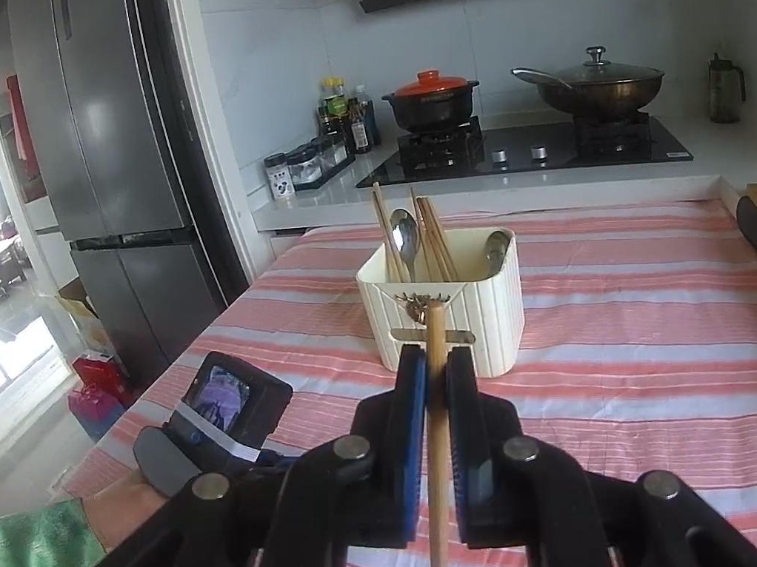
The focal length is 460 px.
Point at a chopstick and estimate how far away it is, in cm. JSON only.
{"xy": [397, 271], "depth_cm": 54.5}
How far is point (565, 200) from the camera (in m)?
0.825
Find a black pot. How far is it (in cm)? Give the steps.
Position in the image: (438, 110)
Opposite edges: (394, 115), (472, 103)
Size in pixels = sqrt((472 - 394)**2 + (115 - 103)**2) = 79 px
Real size ~ 19.6 cm
Distance from the camera = focal length * real size / size in pixels = 460 * 19.6 / 79 = 114.1 cm
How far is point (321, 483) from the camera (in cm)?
6.6
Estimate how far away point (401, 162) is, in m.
1.131
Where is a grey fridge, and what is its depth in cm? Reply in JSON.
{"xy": [134, 234], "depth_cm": 113.9}
